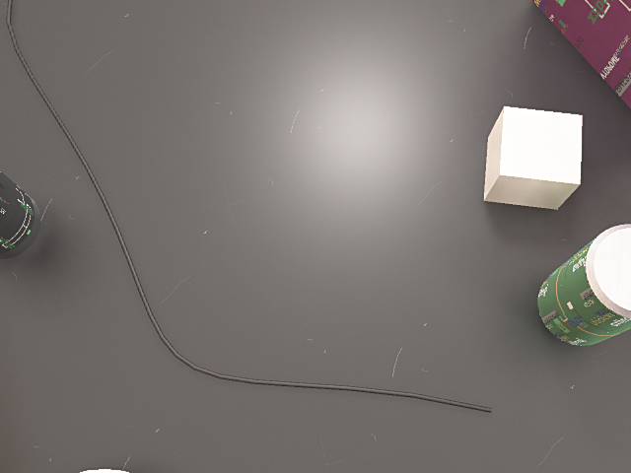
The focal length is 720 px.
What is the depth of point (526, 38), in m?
0.671
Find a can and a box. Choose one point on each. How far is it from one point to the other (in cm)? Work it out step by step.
Can: at (591, 291), depth ~ 48.2 cm
Box: at (533, 158), depth ~ 57.0 cm
Gap in the image plane ~ 9.9 cm
Depth gap = 57.0 - 48.2 = 8.8 cm
Distance = sqrt(gap in the image plane**2 + depth gap**2) = sqrt(9.9**2 + 8.8**2) = 13.2 cm
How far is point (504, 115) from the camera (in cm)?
58.1
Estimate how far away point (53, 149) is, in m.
0.644
